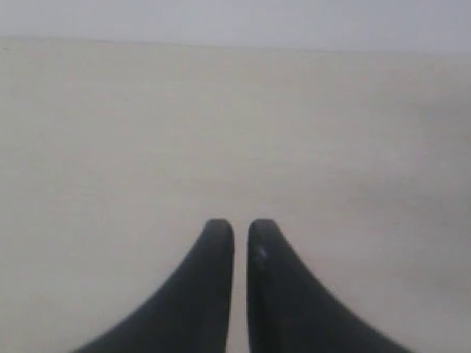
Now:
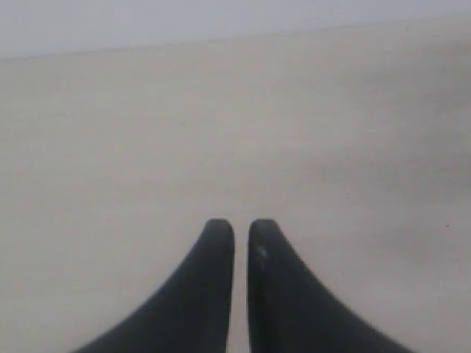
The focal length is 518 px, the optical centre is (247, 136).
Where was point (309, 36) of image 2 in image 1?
[373, 56]
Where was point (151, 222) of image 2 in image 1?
[197, 218]
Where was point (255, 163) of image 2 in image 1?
[305, 175]
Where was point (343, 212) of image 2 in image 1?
[391, 240]
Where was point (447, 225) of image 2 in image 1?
out of view
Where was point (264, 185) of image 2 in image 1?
[313, 199]
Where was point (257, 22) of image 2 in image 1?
[322, 35]
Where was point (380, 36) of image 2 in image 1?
[446, 67]
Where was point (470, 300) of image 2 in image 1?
out of view
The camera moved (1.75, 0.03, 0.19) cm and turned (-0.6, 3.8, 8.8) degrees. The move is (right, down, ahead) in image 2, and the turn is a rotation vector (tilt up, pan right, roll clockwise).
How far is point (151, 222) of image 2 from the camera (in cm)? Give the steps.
In image 1: (197, 218)
Lens distortion: small
Corrected for the turn = (197, 218) rotated by (0.6, -3.8, -8.8) degrees = (175, 222)
Shift in x = 175 − 151 = 24 px
Pixels from centre = 175 − 247 = -72 px
Depth = (focal length × move right − pixels from centre × move ahead) ÷ shift = (518 × 1.75 − (-72) × 0.19) ÷ 24 = (906.5 − (-13.68)) ÷ 24 = 920.18 ÷ 24 = 38.3 cm
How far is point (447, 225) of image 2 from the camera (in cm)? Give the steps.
In image 1: out of view, so can't triangulate
Estimated depth ≈ 35.4 cm
